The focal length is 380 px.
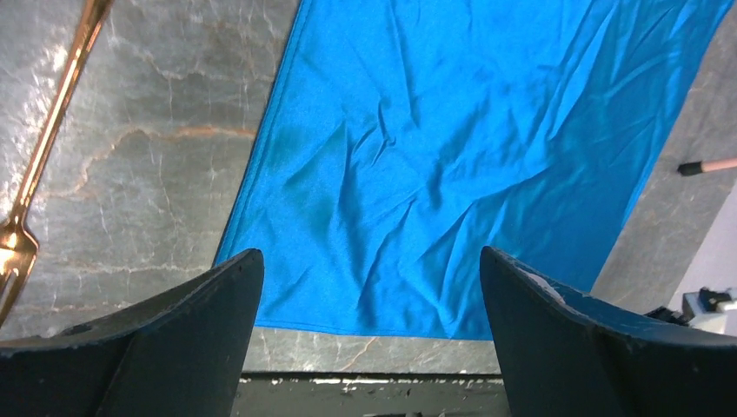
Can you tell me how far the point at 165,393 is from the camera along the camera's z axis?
0.261 feet

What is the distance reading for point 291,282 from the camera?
0.883 feet

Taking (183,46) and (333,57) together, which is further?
(333,57)

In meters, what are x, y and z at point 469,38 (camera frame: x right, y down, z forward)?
(0.071, -0.129, 0.281)

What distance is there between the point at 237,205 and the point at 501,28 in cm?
23.8

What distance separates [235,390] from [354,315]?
194 millimetres

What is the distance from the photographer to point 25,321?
195 millimetres

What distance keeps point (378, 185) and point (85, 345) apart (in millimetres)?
229

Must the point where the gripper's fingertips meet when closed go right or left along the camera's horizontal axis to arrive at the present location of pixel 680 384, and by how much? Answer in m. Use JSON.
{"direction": "right", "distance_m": 0.045}

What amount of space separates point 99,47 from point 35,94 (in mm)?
35

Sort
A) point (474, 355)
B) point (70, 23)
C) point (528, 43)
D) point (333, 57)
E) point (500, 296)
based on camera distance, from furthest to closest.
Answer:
point (474, 355)
point (528, 43)
point (333, 57)
point (70, 23)
point (500, 296)

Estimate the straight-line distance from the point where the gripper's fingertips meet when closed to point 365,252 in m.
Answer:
0.146

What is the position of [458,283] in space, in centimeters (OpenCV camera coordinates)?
(8.1, 7.2, 36.4)

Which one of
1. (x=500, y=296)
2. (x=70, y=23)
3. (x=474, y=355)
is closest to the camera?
(x=500, y=296)

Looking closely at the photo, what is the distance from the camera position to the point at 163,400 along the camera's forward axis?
79mm

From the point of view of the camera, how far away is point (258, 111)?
0.725ft

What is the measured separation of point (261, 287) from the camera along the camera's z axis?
146 mm

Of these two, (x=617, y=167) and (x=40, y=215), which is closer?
(x=40, y=215)

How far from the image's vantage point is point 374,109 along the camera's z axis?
0.849 ft

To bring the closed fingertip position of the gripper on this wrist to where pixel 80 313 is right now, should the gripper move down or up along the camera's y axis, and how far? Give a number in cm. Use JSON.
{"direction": "down", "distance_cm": 3.9}

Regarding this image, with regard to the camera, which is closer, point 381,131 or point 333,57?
point 333,57

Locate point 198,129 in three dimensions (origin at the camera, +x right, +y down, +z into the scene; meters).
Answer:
(-0.098, -0.045, 0.208)

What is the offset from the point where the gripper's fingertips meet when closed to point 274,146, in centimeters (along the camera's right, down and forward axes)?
(-6.0, -5.8, 8.3)

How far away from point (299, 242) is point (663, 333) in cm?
22.1

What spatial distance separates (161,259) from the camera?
220mm

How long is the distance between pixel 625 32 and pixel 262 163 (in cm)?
38.0

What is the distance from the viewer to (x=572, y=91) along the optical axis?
1.178 feet
